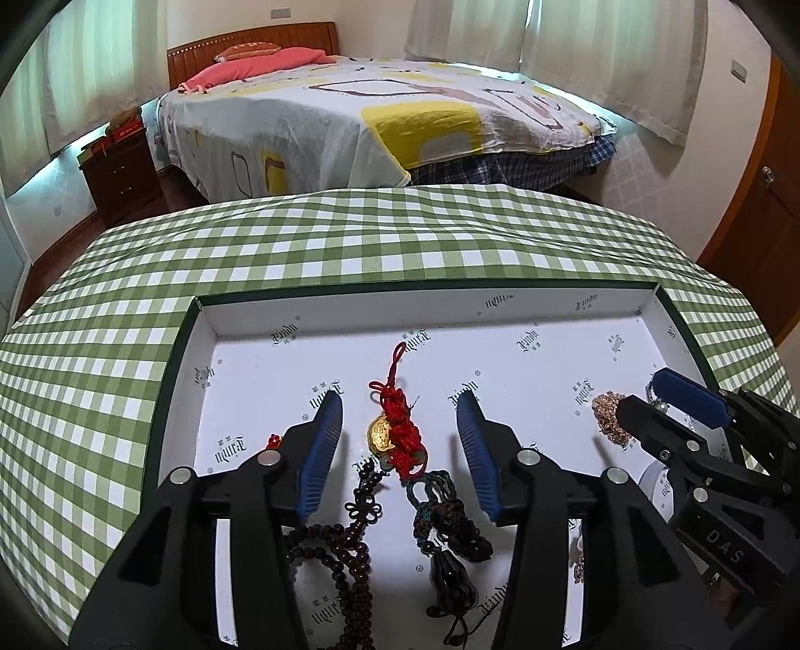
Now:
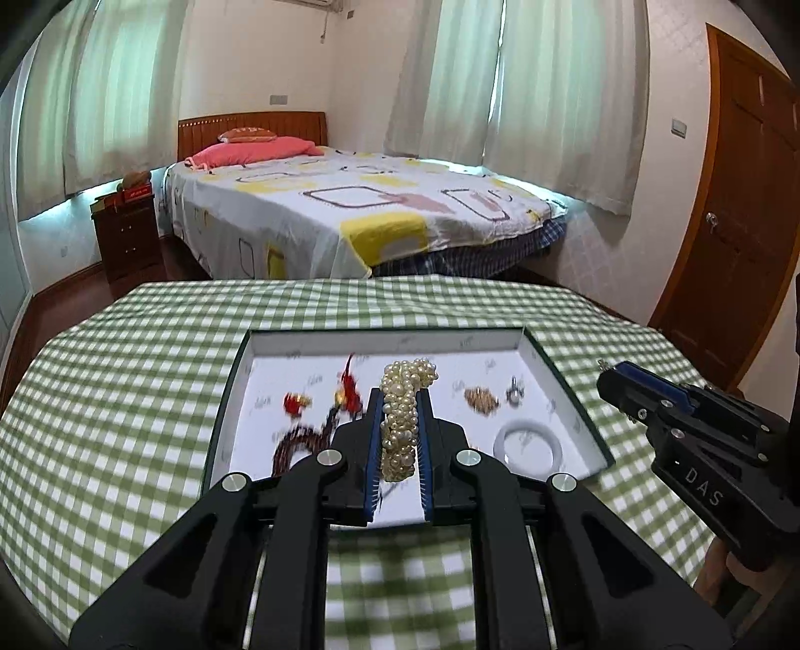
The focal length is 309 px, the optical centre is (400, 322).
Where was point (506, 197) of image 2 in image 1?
[554, 106]
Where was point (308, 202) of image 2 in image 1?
[315, 94]
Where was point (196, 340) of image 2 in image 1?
[137, 315]
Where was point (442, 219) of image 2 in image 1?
[498, 114]
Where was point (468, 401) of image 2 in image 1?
[599, 419]
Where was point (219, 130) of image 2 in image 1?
[214, 52]
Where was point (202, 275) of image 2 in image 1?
[204, 201]
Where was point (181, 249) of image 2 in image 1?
[182, 177]
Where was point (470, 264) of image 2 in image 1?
[522, 176]
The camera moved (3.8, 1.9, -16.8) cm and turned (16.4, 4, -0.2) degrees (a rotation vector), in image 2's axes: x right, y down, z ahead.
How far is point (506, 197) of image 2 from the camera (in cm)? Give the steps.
In image 1: (554, 106)
Lens distortion: too large to triangulate
Depth ≈ 121.2 cm
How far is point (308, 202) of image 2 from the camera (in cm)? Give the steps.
In image 1: (315, 94)
Lens distortion: too large to triangulate
Depth ≈ 63.4 cm
